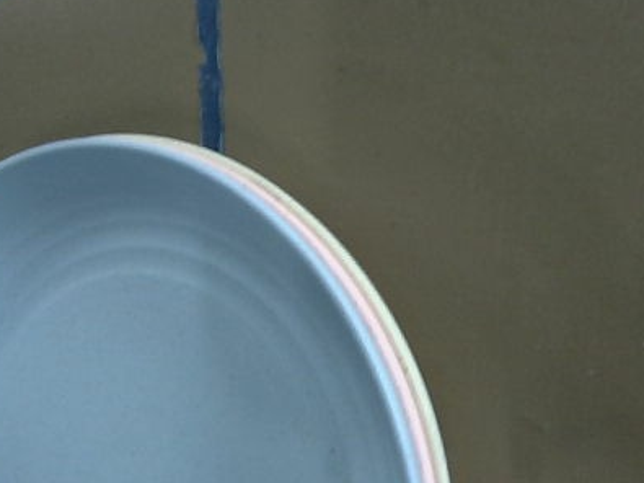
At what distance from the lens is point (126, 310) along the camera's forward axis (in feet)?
0.834

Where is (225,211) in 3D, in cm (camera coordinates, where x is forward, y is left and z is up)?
(22.4, 2.8, 0.9)

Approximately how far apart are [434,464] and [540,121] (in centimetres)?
9.7

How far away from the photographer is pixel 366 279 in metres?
0.214

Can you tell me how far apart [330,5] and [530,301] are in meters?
0.111

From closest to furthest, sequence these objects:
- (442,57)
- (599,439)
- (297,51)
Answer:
(599,439) < (442,57) < (297,51)

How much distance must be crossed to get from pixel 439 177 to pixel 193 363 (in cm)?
9.6

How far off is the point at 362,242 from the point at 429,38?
0.212 feet

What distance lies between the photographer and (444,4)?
0.722ft

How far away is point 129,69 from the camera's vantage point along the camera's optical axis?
0.276m

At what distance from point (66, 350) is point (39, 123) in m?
0.091

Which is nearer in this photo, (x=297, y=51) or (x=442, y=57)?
(x=442, y=57)

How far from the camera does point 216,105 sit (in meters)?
0.258

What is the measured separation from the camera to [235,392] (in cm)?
23.2

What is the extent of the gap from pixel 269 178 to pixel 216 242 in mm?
30

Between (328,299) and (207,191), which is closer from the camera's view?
(328,299)

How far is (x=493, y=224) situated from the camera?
0.697 feet

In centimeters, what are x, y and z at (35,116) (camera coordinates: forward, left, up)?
(29.8, 11.1, 4.8)

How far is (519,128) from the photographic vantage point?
0.210m

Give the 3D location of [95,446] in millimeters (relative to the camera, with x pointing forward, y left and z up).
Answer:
(260, 76, -68)

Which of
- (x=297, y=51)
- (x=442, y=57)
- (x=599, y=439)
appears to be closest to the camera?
(x=599, y=439)

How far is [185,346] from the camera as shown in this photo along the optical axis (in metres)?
0.242

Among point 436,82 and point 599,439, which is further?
point 436,82
